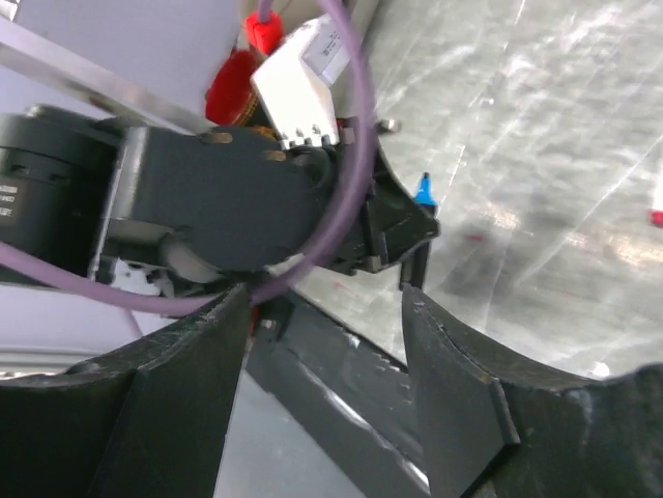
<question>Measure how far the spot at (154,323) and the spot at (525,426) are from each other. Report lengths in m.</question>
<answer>0.822 meters.</answer>
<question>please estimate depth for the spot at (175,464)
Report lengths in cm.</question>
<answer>8.2 centimeters.</answer>
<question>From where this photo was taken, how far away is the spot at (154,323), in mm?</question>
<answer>773 millimeters.</answer>
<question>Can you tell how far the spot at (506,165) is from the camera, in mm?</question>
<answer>349 millimeters.</answer>
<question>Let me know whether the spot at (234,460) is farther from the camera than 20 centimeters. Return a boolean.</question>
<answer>True</answer>
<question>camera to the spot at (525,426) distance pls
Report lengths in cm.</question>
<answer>5.1 centimeters.</answer>
